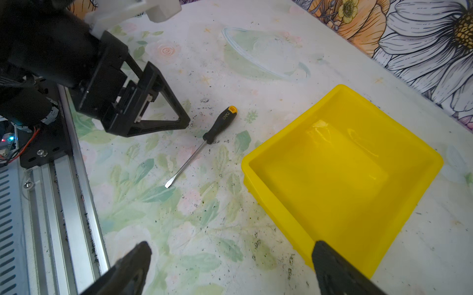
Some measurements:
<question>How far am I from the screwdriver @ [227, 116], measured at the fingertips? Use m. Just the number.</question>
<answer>0.245</answer>
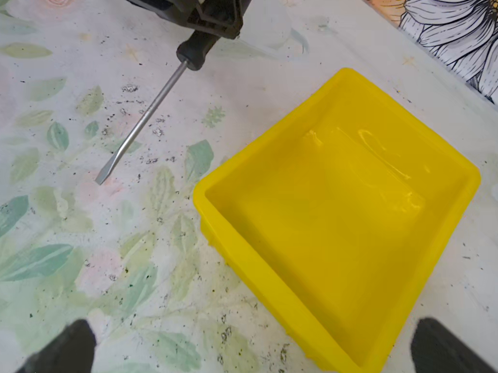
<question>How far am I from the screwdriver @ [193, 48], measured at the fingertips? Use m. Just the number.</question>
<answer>0.188</answer>
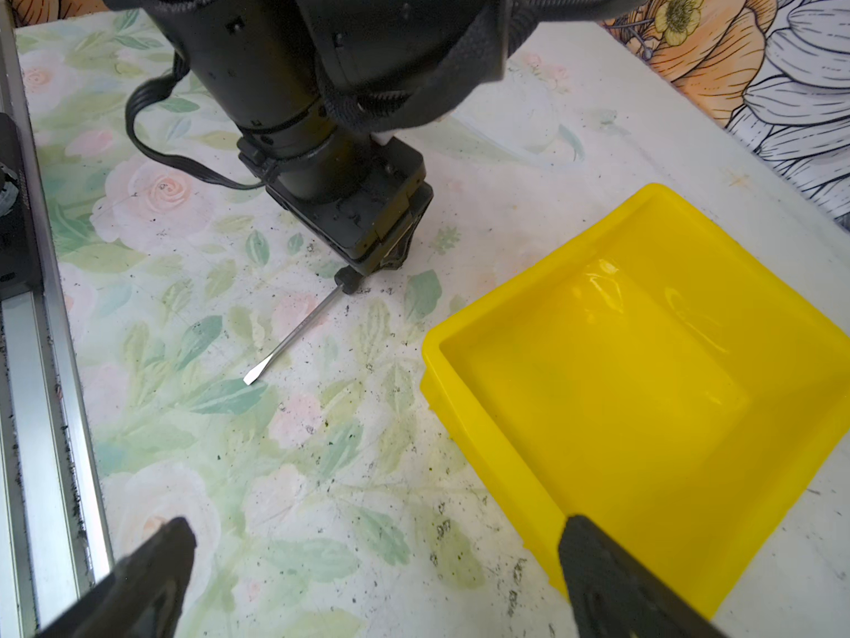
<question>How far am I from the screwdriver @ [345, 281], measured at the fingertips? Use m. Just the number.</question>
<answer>0.219</answer>
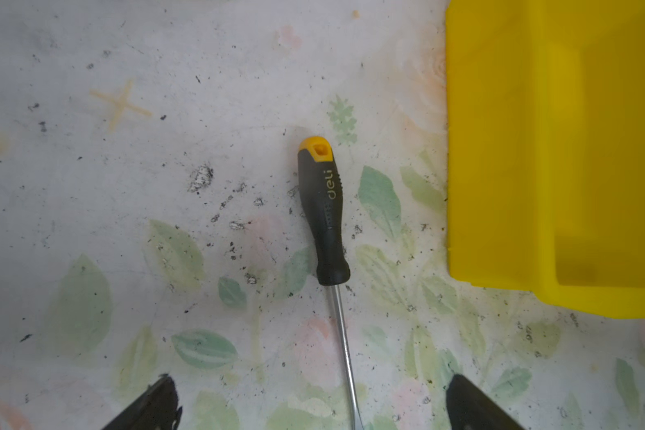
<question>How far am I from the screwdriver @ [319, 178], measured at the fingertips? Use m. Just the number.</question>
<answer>0.108</answer>
